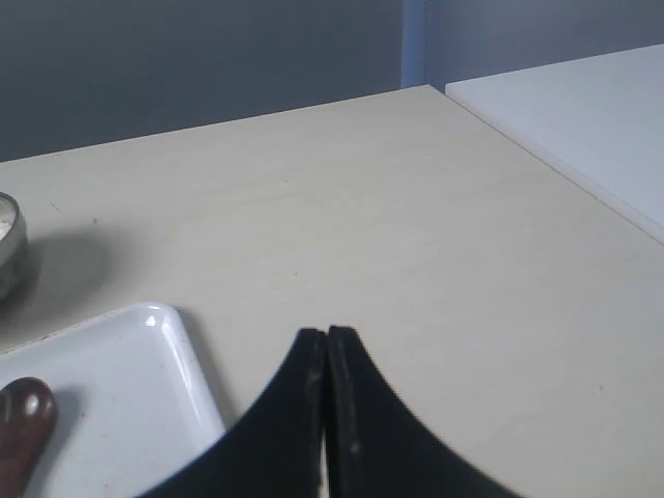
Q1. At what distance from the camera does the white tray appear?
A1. Maybe 31.7 centimeters.

